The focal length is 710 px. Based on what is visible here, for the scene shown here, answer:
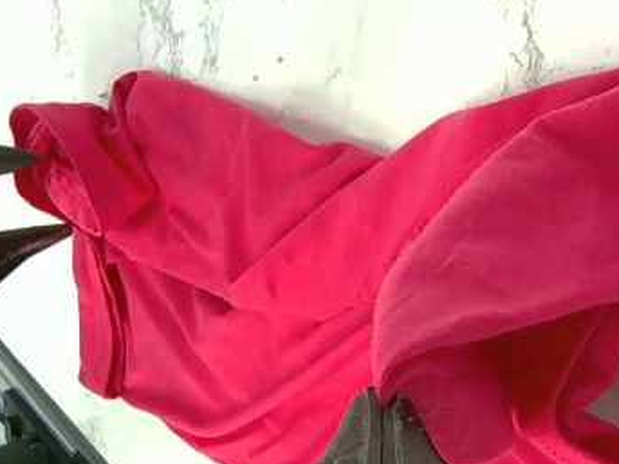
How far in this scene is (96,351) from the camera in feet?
1.808

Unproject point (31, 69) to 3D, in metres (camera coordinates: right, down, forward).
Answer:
(-0.221, -0.128, 0.613)

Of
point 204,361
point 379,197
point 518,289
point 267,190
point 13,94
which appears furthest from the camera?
point 13,94

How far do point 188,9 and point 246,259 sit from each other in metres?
0.158

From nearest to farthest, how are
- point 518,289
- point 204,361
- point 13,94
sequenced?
point 518,289 < point 204,361 < point 13,94

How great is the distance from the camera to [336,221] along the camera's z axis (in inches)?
12.61

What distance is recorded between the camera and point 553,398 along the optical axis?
6.91 inches

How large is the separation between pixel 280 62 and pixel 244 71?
0.100ft

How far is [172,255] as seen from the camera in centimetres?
44.7

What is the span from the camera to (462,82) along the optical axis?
0.940 feet

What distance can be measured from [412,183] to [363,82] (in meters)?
0.065

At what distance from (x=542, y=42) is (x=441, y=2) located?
0.169ft

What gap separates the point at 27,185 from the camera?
522mm

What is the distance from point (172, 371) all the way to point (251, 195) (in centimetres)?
17.8

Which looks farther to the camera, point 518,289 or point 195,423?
point 195,423

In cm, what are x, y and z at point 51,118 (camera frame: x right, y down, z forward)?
(-15.6, -6.8, 46.1)

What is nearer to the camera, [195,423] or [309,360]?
[309,360]

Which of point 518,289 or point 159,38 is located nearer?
point 518,289

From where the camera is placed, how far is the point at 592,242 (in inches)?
6.76

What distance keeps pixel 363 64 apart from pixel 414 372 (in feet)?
0.698

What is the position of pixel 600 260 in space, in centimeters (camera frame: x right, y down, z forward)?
(7.2, 0.7, 16.8)

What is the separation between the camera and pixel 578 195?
18.0cm

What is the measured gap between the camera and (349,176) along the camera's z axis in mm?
322
